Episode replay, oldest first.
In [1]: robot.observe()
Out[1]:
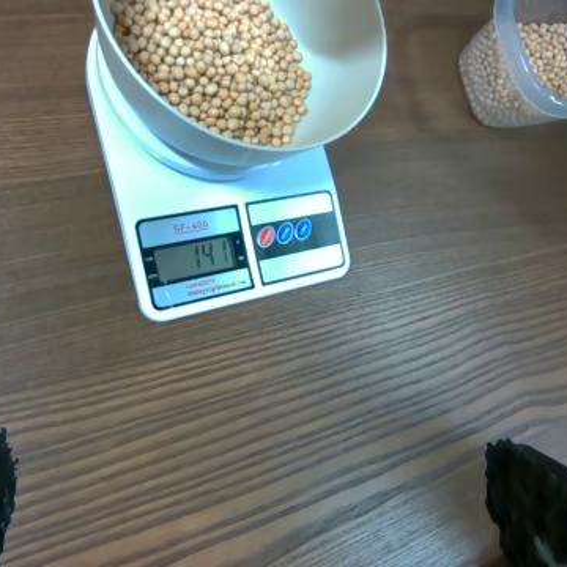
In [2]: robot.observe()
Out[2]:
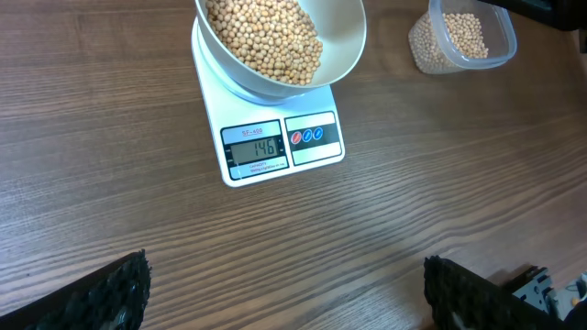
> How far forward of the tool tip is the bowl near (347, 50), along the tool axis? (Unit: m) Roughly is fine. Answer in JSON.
{"result_m": 0.25}
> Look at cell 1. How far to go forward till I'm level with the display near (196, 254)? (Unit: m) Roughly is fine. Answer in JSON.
{"result_m": 0.22}
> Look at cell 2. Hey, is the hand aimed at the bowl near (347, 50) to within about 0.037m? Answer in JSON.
{"result": false}
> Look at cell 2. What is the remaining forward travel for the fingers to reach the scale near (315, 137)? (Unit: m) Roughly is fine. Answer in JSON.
{"result_m": 0.26}
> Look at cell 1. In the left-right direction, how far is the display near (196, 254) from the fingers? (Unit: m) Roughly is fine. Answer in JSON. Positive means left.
{"left_m": 0.04}
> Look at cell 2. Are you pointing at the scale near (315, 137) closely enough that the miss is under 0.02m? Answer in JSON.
{"result": false}
